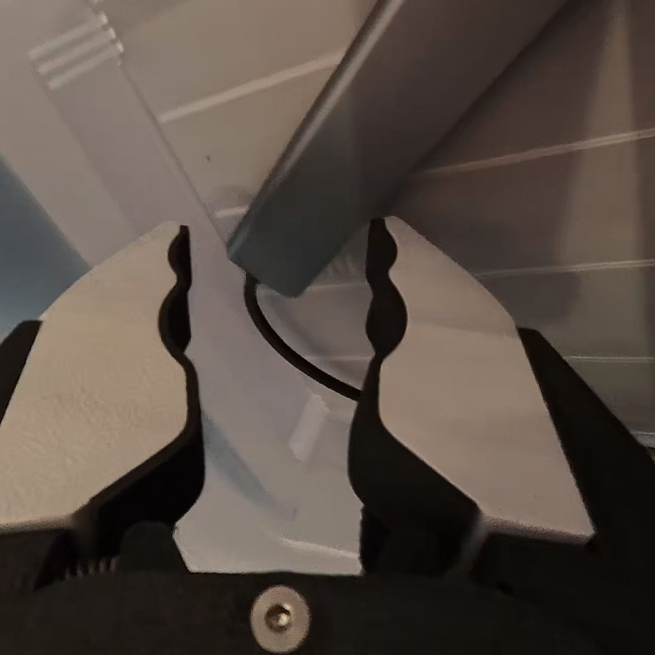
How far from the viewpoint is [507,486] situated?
7.1 centimetres

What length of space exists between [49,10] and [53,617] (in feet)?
0.477

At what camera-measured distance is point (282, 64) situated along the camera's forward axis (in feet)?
0.386

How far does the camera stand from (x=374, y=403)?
0.080 metres

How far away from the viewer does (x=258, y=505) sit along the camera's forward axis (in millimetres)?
197

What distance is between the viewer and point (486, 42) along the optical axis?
94 mm

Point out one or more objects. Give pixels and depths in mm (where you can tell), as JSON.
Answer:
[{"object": "thin black cable", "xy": [288, 351]}, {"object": "long grey USB hub", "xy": [456, 18], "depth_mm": 92}]

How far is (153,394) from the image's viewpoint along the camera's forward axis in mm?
78

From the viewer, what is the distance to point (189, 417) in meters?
0.075

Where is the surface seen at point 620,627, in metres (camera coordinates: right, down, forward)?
(0.029, 0.030, 0.060)

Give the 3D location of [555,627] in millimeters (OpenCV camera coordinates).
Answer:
(21, 28, 56)

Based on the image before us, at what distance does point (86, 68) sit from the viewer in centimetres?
13.5
